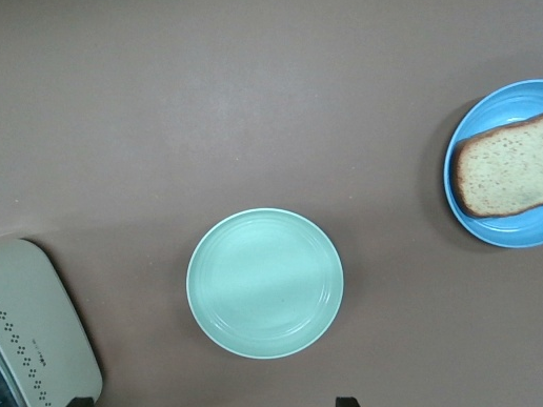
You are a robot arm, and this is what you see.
Distance from camera: which is greater, the toaster near (18, 311) or the green plate near (264, 283)? Tell me briefly.
=> Farther: the green plate
How about the green plate near (264, 283), does it exceed 100 millimetres across? Reply YES or NO.
=> YES
How far are the blue plate near (506, 226) and the toaster near (18, 311) from each other, in millimeters? Tell me briefly.
=> 583 millimetres or so.
What is the distance between the camera and the blue plate near (506, 226), in millimeters? Tell me briefly.
=> About 511 millimetres.
